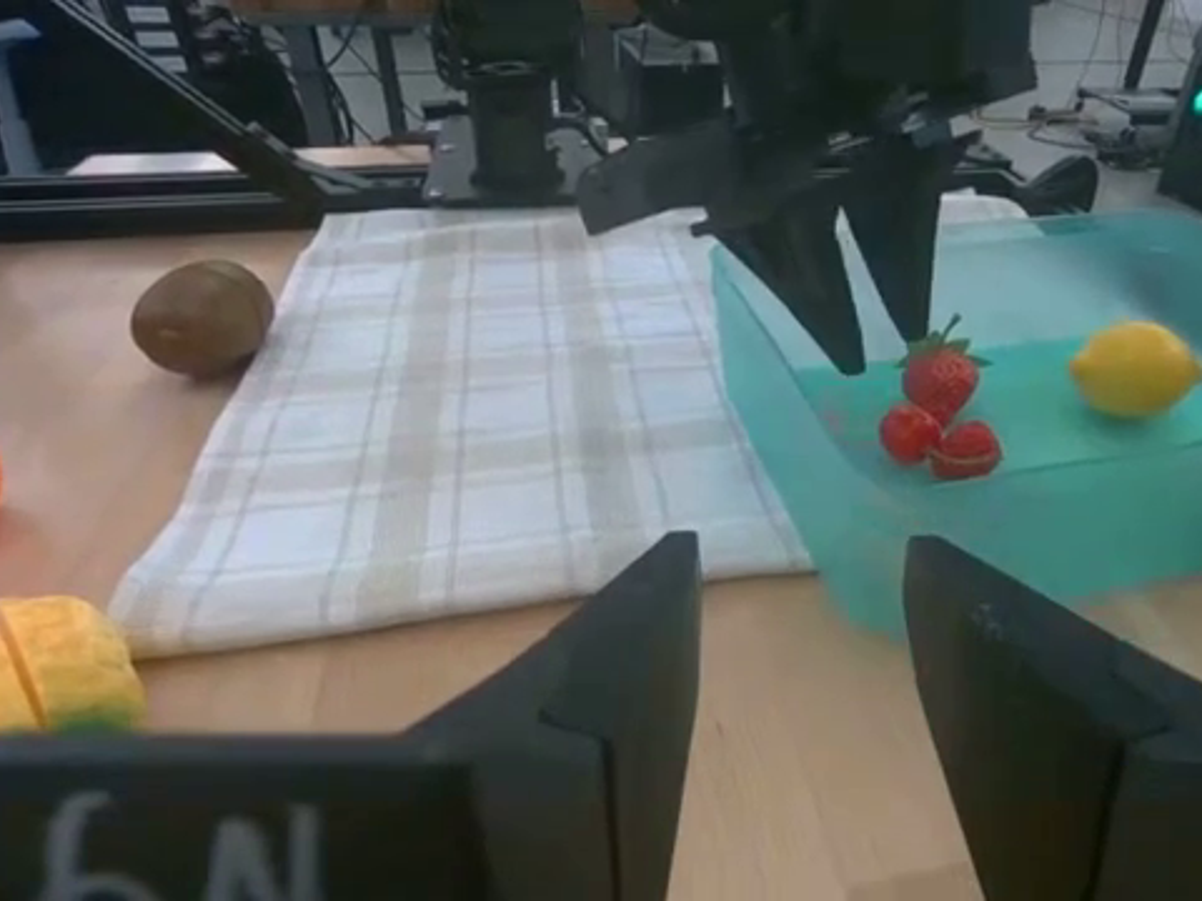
Q: Work out how far the lumpy yellow fruit seen at x=31, y=666 is from the camera's viewpoint.
A: around 205 mm
Q: narrower than 26 mm, the lemon seen at x=1138, y=371?
A: no
Q: Compute the norm of the vector from the lumpy yellow fruit seen at x=31, y=666 to the lemon seen at x=1138, y=371.
A: around 400 mm
